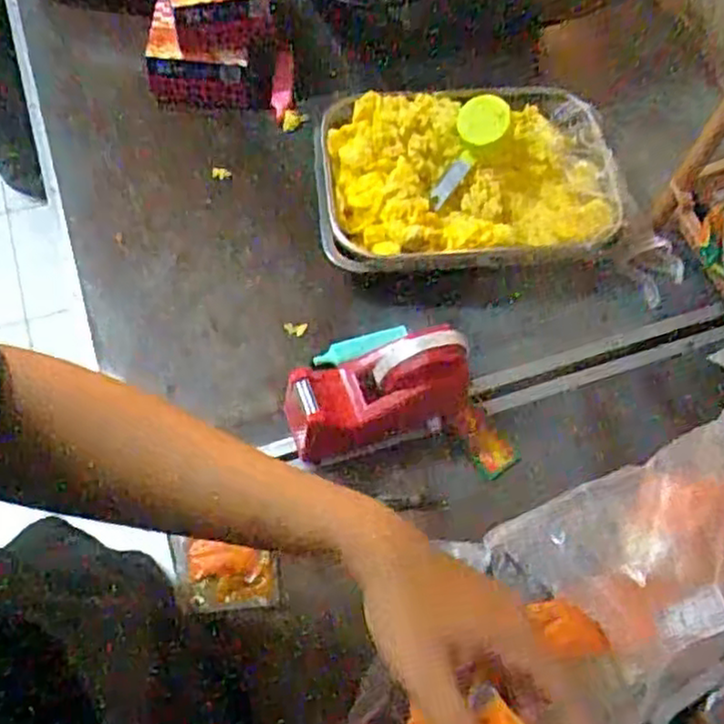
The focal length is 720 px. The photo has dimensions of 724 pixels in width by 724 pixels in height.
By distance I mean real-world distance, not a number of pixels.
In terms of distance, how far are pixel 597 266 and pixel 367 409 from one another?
11.37 inches

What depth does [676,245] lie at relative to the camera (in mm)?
759

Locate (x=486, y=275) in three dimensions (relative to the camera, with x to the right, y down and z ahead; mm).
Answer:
(121, -84, 702)

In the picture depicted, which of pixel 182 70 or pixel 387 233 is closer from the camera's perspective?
pixel 387 233

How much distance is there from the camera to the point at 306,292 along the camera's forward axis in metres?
0.71

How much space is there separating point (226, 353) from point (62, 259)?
1.39 m

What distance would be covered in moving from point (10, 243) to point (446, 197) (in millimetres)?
1536

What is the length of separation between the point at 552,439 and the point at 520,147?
31.2 cm

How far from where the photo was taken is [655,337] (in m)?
0.73

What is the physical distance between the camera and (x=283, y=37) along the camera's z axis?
808 millimetres

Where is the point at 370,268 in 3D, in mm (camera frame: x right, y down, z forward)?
(8, -91, 704)

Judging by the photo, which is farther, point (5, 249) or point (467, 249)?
point (5, 249)

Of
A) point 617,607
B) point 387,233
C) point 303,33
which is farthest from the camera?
point 303,33

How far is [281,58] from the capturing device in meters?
0.82

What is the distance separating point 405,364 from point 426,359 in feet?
0.06

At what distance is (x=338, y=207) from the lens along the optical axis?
0.72 m

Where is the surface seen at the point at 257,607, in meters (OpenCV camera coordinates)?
(-0.085, 0.200, 0.589)

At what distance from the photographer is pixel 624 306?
2.395 feet

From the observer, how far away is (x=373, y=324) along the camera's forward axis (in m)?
0.71

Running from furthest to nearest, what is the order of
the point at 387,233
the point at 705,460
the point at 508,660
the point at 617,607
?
the point at 387,233 > the point at 705,460 > the point at 617,607 > the point at 508,660

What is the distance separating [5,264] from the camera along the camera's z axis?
1950 millimetres

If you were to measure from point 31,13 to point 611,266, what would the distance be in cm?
78.6

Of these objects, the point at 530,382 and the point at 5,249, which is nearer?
the point at 530,382
